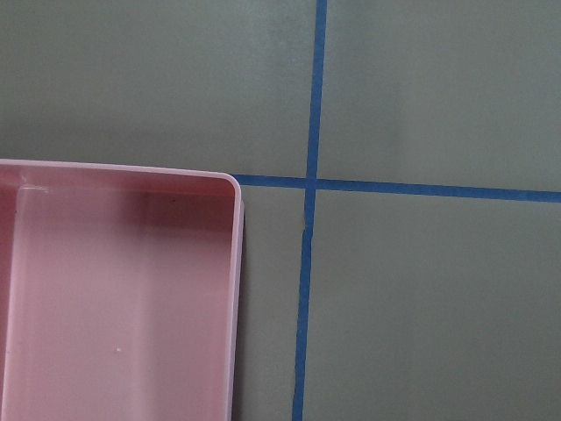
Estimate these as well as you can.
Question: What's the 3D distance the spot at pixel (398,241) to the spot at pixel (96,89)? In cm, please.
Answer: 33.2

Question: Looking at this photo, what's the depth of the spot at pixel (398,241)? In cm, please.
Answer: 39.1

Question: Between the spot at pixel (3,126) and the spot at pixel (337,203), what's the distance? In cm, please.
Answer: 34.1

Question: What distance separates the spot at pixel (446,307) from the camera? In cm, please.
Answer: 38.8

Question: What is the distance between the camera and the spot at pixel (423,45)? In cm, please.
Answer: 39.6

Question: Please report the distance between the lens and the spot at pixel (337,203). In cm, please.
Answer: 39.3

Question: Say how far the spot at pixel (423,45) is from the spot at pixel (446,307). In cm, please.
Answer: 25.5

